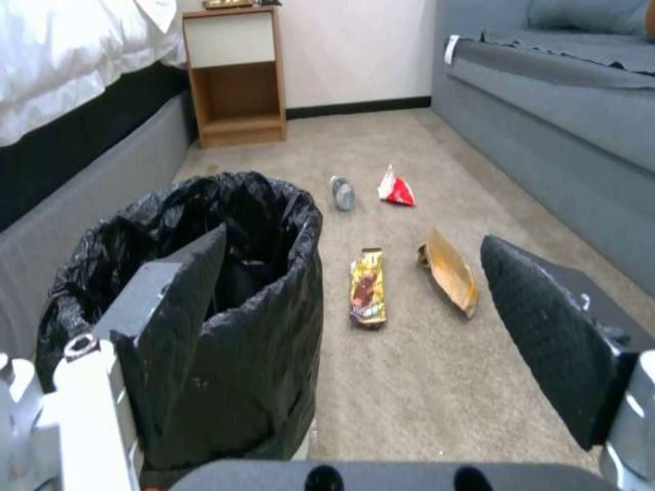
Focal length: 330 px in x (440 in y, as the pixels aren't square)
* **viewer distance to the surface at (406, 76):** 1857 millimetres
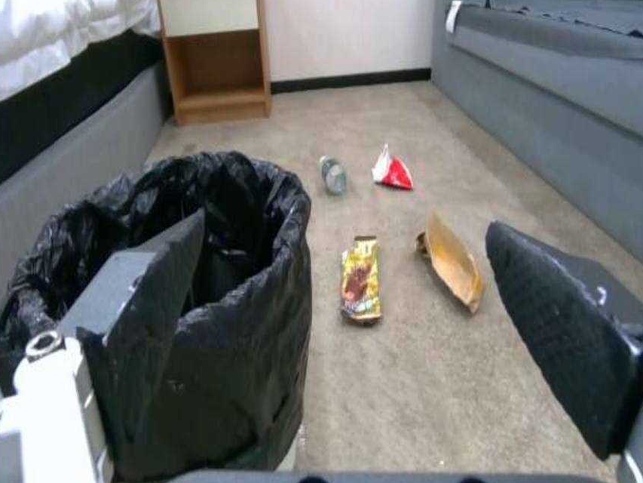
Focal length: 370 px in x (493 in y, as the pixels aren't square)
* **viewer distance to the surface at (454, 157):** 1180 millimetres
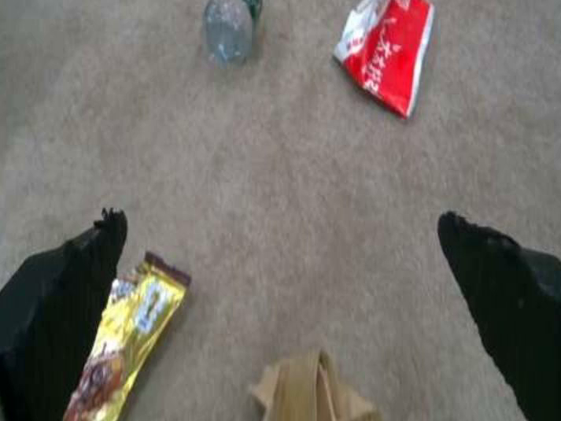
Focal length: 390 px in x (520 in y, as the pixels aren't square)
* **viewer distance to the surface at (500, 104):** 433 millimetres
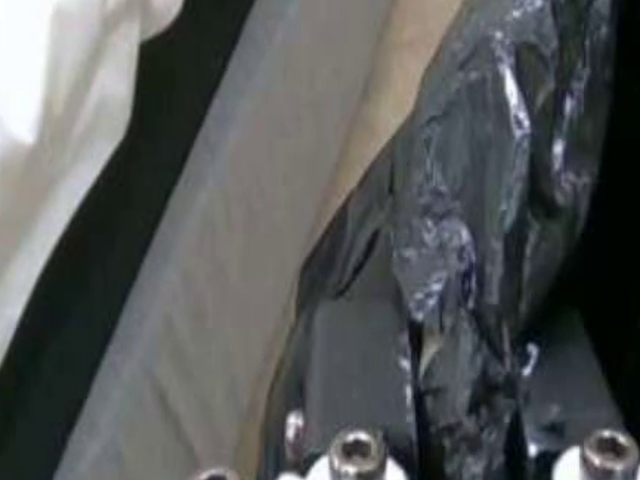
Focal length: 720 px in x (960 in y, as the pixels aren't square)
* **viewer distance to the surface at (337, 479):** 88 millimetres
